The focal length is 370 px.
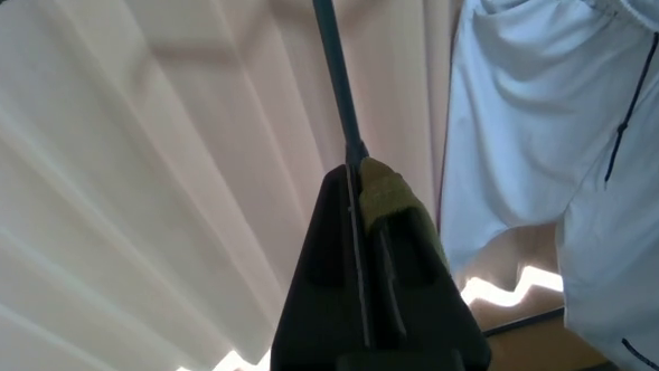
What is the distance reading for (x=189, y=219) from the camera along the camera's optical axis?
791 mm

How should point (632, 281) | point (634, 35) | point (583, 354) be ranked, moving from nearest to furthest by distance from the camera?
point (634, 35)
point (632, 281)
point (583, 354)

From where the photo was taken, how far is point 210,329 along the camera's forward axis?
1063 millimetres

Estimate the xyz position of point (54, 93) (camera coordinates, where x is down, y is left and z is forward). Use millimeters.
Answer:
(-137, 409, 538)

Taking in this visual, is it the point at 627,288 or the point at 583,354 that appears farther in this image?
the point at 583,354

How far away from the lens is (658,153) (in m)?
0.477

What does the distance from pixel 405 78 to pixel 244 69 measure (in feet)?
0.883

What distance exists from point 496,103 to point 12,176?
2.714ft

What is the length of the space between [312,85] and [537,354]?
0.999 m

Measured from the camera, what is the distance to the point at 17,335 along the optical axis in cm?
86.4

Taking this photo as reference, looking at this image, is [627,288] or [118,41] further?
[627,288]

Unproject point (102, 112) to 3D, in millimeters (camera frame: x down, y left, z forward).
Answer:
(-119, 367, 586)

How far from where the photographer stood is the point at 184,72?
0.535 meters

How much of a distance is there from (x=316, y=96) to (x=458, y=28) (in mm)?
248

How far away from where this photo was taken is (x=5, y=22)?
18.45 inches

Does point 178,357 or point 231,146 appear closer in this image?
point 231,146

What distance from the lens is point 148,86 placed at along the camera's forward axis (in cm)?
54.2

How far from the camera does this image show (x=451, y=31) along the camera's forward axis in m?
0.569

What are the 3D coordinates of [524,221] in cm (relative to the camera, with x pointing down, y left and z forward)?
(7.6, -41.2, 76.3)

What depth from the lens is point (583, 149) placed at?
1.827 feet

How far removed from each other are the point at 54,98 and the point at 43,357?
2.599 feet

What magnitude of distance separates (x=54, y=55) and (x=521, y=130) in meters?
0.749

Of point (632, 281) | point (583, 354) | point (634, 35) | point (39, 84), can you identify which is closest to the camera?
point (634, 35)
